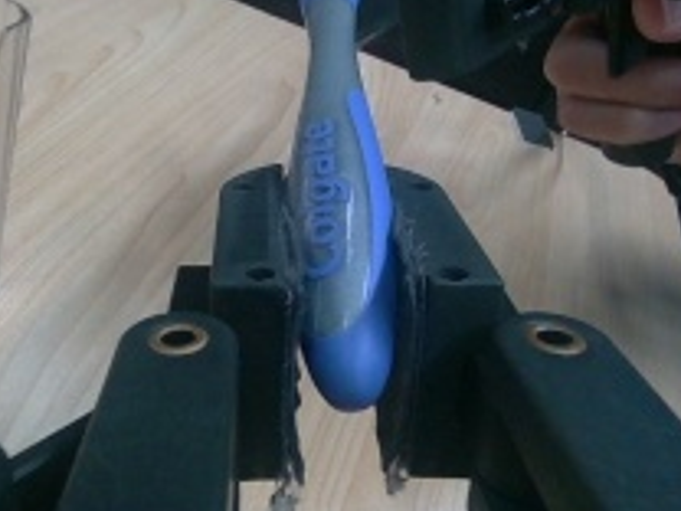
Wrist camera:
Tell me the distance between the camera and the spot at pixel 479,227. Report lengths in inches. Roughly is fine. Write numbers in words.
fifteen inches
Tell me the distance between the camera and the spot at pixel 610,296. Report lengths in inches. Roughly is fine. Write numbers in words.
fourteen inches
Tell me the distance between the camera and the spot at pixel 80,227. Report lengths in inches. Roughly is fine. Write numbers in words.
eleven inches
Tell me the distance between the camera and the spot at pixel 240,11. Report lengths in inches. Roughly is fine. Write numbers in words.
twenty inches
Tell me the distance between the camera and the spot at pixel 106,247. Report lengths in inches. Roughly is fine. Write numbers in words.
eleven inches
